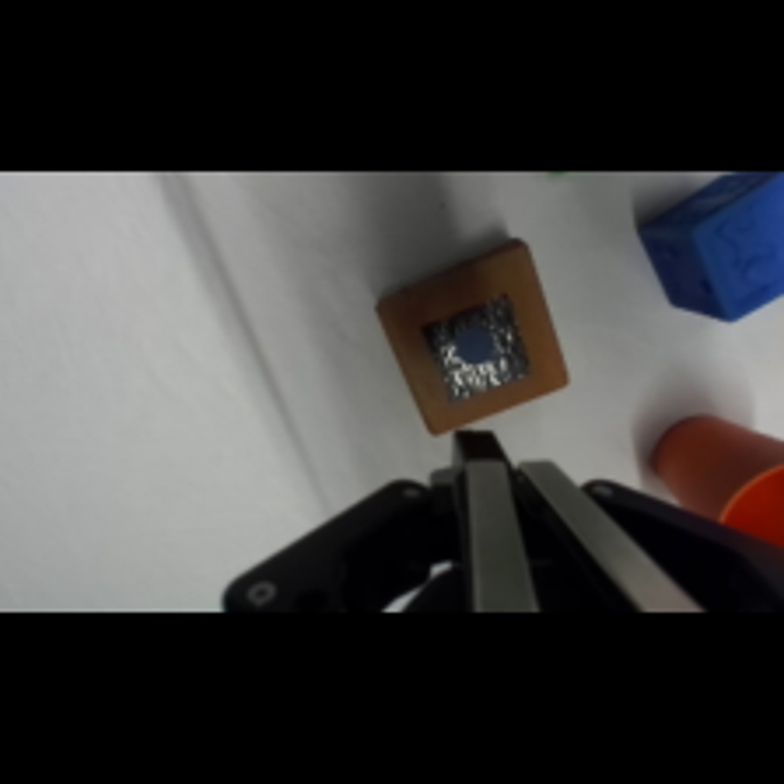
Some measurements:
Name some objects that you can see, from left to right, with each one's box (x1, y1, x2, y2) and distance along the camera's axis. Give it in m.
- brown wooden block: [378, 242, 567, 434], 0.231 m
- blue block: [640, 172, 784, 322], 0.215 m
- orange cup: [651, 416, 784, 546], 0.244 m

